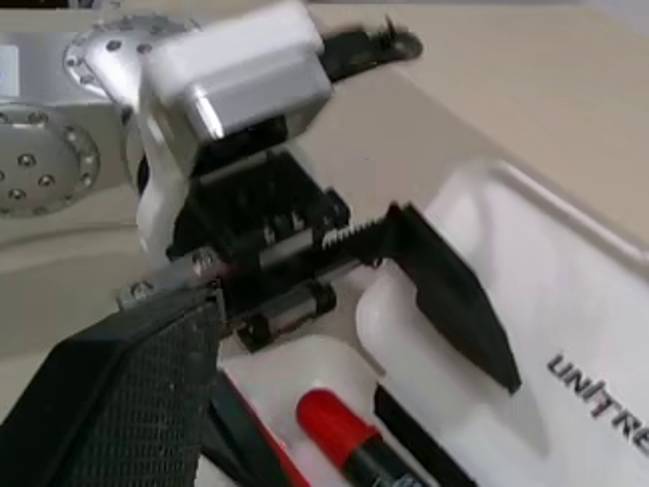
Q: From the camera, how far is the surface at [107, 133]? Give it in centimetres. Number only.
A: 29.4
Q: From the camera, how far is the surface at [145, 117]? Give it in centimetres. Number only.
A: 21.1
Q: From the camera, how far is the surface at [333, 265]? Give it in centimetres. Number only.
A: 26.9
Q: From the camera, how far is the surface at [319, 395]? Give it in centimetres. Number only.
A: 28.3
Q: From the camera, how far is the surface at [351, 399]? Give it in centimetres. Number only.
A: 29.5
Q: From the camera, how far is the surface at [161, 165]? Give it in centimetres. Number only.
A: 22.1
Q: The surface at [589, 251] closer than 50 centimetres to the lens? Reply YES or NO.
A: YES
